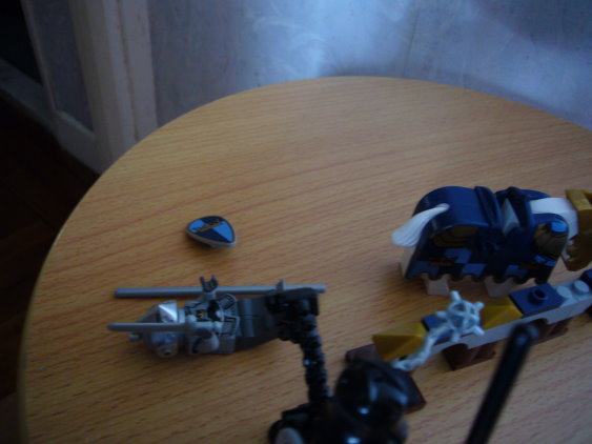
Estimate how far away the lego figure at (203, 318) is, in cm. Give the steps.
Endpoints: (111, 323), (317, 314)
Real size ≈ 6.5 cm
Apparent size = sqrt((317 - 111)^2 + (323 - 314)^2) = 206 px
Focal length ≈ 480 px
Distance = focal length * real size / apparent size = 480 * 6.5 / 206 = 15.1 cm
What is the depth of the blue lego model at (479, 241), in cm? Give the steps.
Endpoints: (390, 240), (591, 240)
Real size ≈ 7.1 cm
Apparent size = 591 - 390 = 201 px
Distance = focal length * real size / apparent size = 480 * 7.1 / 201 = 17.0 cm
